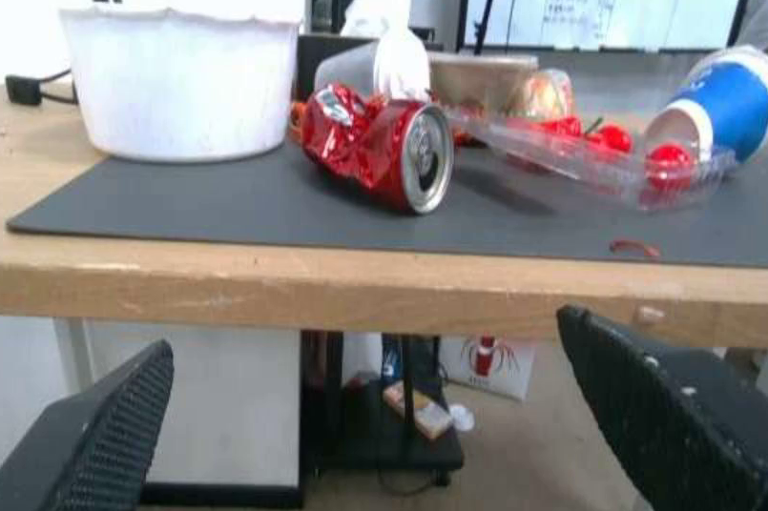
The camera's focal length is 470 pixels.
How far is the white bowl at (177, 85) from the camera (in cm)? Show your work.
Real size ~ 17.8 cm
Edge pixels: (75, 78), (290, 93)
Size in pixels = sqrt((290 - 75)**2 + (93 - 78)**2) = 216 px
Distance = focal length * real size / size in pixels = 470 * 17.8 / 216 = 38.7 cm
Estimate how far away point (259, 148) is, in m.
0.411
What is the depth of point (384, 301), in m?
0.234
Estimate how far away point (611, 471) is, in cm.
127.9
